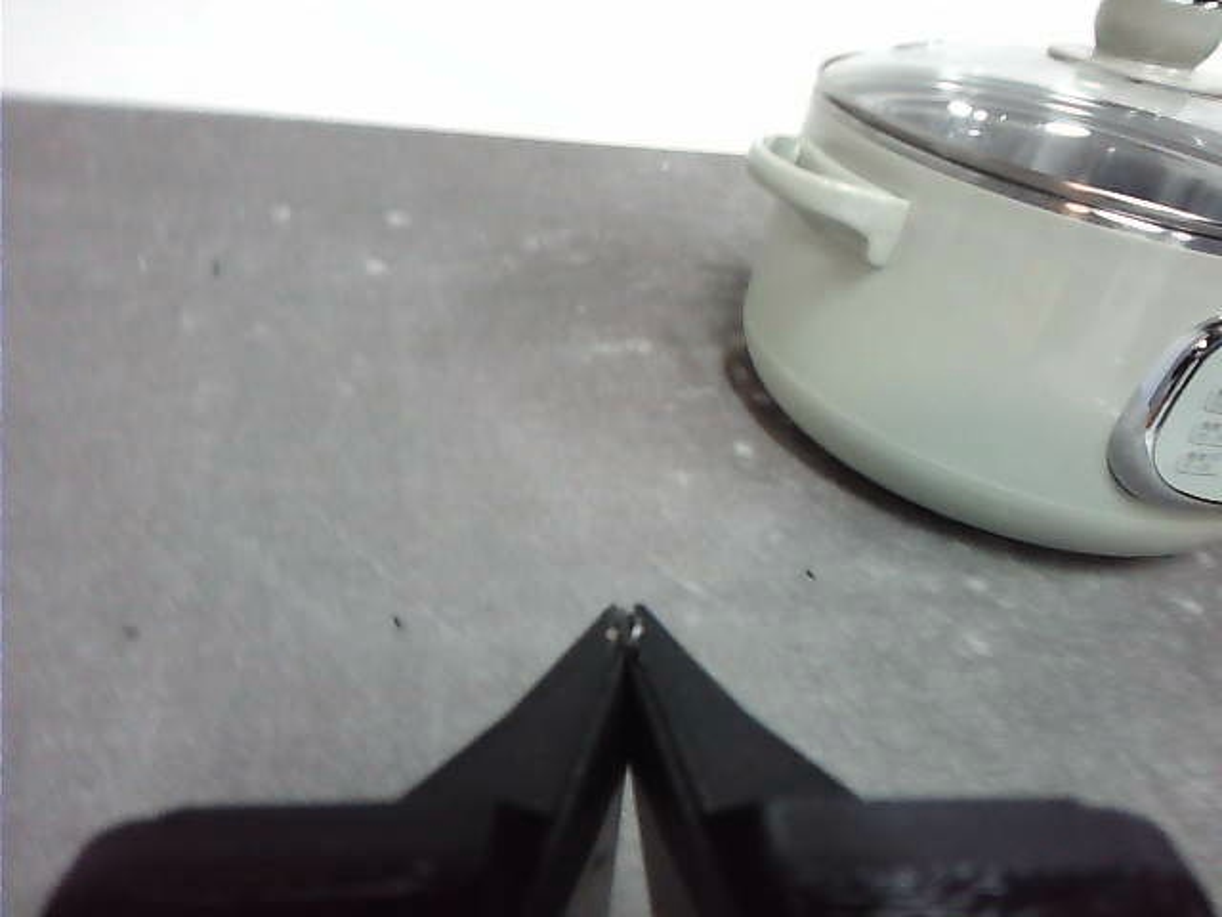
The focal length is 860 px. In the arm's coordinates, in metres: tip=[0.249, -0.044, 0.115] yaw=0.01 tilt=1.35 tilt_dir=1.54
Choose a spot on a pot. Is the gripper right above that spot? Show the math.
Pot: at (993, 344)
Where the gripper would land: below the image
Gap right in the image ≈ 0.129 m
Gap up in the image ≈ 0.169 m
Image right, in the arm's axes = (cos(yaw), sin(yaw)) = (cos(0.01), sin(0.01)) = (1.000, 0.010)
Image up, in the arm's axes = (-sin(yaw), cos(yaw)) = (-0.010, 1.000)
Move = gap right · image right + gap up · image up = 0.129 · (1.000, 0.010) + 0.169 · (-0.010, 1.000) = (0.127, 0.170) m
Goal = tip + move = (0.249, -0.044) + (0.127, 0.170) = (0.376, 0.126) m
Distance to move = √(0.127² + 0.170²) = 0.212 m
Lined up (within 0.02 m)? 0.212 ≥ 0.02, so no
